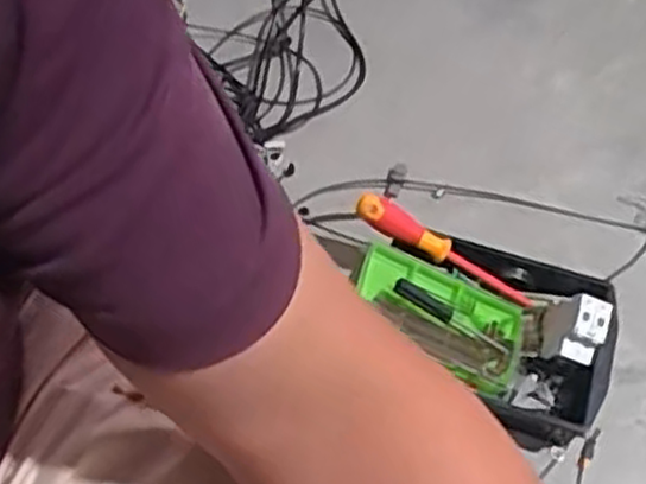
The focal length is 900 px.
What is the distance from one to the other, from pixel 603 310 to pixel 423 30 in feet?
1.604

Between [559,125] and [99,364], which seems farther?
[559,125]

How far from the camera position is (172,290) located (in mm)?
290

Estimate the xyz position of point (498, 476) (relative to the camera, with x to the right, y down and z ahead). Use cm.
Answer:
(6.4, 8.6, 32.7)

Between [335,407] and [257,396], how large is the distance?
0.030m

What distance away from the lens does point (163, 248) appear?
0.285 meters

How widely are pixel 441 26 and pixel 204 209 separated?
99.9 centimetres

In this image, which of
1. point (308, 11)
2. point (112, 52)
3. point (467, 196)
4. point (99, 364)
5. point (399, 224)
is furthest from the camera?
point (308, 11)

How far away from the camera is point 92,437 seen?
1.367ft

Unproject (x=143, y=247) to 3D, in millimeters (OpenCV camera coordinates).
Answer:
(-56, 2, 281)

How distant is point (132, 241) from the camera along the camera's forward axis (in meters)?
0.279

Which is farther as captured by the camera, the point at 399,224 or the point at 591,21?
the point at 591,21

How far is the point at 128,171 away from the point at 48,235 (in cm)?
3.0

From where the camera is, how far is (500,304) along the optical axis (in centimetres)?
97.2

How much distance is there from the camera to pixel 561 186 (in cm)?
108.7

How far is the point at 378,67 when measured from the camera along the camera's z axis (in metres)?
1.174

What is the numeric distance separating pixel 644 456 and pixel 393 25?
2.095ft

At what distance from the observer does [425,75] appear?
1173 millimetres

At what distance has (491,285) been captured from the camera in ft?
3.212

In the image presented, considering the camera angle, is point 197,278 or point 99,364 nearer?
point 197,278

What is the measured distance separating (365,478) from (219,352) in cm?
7.8

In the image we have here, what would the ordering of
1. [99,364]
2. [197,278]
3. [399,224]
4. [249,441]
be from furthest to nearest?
[399,224] > [99,364] > [249,441] > [197,278]

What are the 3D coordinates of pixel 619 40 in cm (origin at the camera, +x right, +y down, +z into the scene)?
(40.6, -27.6, 122.2)
